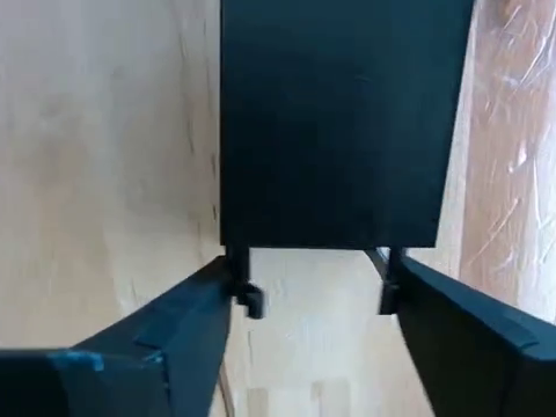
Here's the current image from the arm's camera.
Tell me if the point at (x=417, y=30) is nearer to the camera than 20 cm. -> Yes
In this picture, how far from the camera is the point at (x=540, y=36)? -> 12.5 cm
From this vantage point, how far off is the point at (x=279, y=53)? -> 7.7 cm
